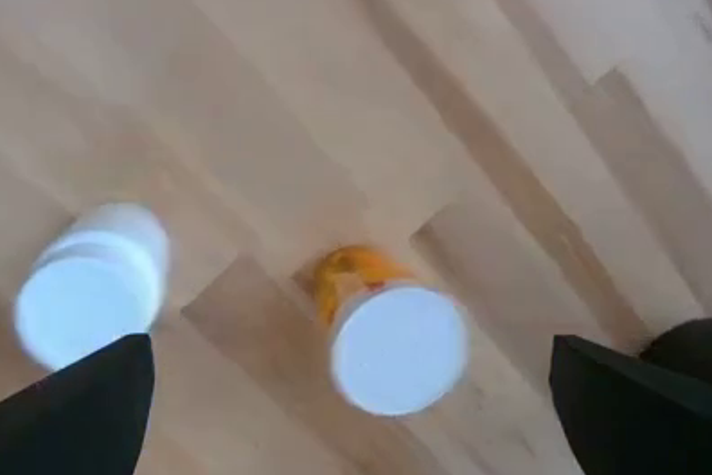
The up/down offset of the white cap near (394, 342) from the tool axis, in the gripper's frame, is 1.3in down.
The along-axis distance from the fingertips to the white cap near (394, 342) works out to 2.6in.
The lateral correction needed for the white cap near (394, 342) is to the right.
